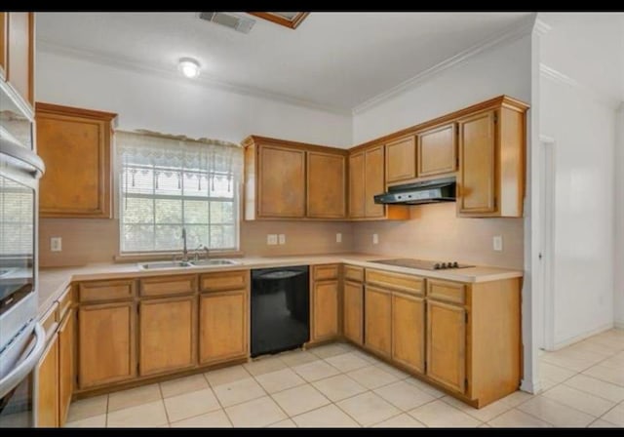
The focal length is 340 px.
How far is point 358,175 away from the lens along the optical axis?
153 inches

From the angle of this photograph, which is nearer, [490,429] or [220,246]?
[490,429]

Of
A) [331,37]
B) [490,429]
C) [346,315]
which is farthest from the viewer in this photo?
[346,315]

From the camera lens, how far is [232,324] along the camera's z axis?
2.96 metres

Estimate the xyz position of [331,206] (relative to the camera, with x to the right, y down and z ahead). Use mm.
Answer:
(230, -140, 3908)

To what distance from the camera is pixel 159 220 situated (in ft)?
10.9

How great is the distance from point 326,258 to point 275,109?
181 cm

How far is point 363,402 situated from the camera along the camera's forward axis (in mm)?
2373

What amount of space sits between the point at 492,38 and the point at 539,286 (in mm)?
2321

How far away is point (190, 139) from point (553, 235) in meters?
3.70

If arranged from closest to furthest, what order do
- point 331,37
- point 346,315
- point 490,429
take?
point 490,429 < point 331,37 < point 346,315

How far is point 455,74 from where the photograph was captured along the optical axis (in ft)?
10.3

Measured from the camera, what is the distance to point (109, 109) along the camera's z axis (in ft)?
10.1

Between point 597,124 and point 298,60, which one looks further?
point 597,124

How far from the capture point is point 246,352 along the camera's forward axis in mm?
3023

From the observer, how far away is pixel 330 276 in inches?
137

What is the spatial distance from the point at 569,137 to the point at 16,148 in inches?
174

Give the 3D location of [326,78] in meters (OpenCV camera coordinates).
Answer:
(0.14, -1.42, 3.45)

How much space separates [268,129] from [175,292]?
6.76 ft

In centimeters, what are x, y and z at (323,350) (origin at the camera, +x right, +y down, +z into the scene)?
(11, 130, 334)

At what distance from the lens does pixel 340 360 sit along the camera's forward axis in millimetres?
3107

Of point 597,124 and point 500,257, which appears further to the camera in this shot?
point 597,124

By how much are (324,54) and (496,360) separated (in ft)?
9.11
